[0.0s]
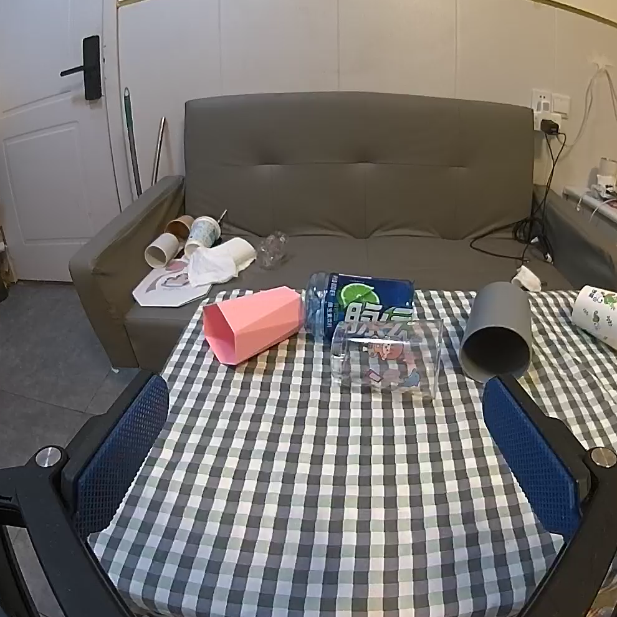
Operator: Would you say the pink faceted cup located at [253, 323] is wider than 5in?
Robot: No
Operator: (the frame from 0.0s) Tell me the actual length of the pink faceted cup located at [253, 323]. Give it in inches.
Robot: About 4.1in
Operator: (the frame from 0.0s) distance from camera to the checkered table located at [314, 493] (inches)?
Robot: About 9.6in
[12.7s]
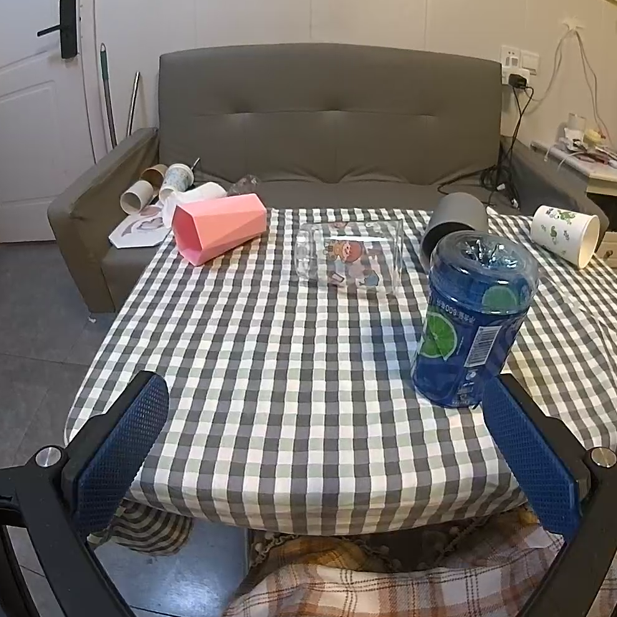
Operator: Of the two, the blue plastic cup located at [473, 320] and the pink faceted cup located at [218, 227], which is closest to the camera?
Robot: The blue plastic cup
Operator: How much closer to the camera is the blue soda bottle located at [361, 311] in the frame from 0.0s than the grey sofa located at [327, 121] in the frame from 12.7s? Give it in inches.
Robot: 30.5in
